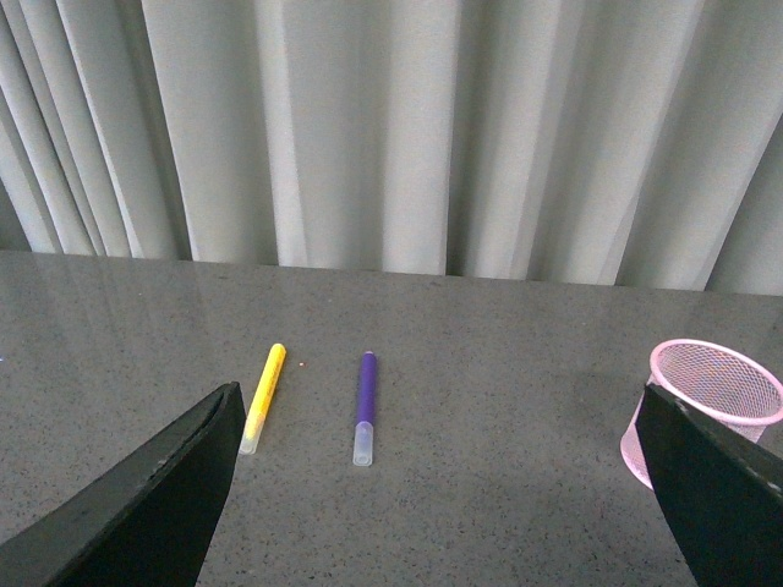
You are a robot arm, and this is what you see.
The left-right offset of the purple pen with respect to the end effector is 30 millimeters left.
